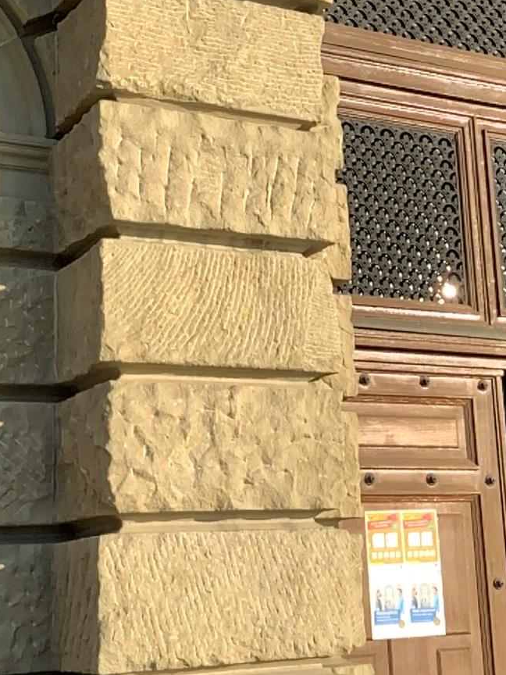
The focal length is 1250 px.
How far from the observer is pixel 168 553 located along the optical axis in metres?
4.23

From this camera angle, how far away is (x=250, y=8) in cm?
483

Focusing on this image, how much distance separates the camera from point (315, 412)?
15.0 ft

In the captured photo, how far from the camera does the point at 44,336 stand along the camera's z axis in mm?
4667

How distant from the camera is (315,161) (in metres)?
4.81

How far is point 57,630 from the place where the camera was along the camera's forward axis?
14.9 ft

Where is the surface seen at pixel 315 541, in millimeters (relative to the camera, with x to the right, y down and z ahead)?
(221, 727, 4478)

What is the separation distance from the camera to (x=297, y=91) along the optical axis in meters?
4.84

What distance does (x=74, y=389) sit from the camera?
4585 millimetres

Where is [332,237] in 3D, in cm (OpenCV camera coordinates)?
(30, -39, 476)

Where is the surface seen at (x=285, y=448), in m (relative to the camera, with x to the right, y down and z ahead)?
(0.12, 0.40, 4.51)

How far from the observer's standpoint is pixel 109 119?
14.7 ft
